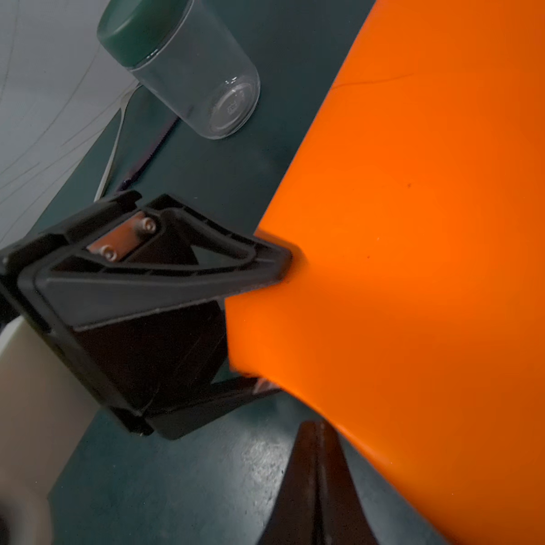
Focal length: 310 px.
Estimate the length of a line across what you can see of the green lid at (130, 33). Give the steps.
True span ≈ 5.8 cm
Edge pixels: (97, 33), (170, 33)
Apparent span = 170 - 97 = 73 px
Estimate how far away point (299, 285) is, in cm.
11.6
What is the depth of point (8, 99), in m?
0.434
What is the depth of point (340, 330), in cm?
10.3
